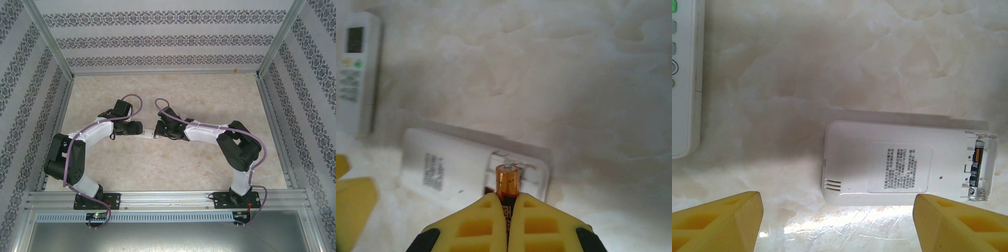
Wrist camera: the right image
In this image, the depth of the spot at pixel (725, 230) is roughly 6.5 centimeters.
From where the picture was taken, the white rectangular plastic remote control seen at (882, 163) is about 12.7 centimeters away.
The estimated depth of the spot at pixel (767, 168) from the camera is 13.1 centimeters.
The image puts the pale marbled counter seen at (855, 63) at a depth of 13.7 centimeters.
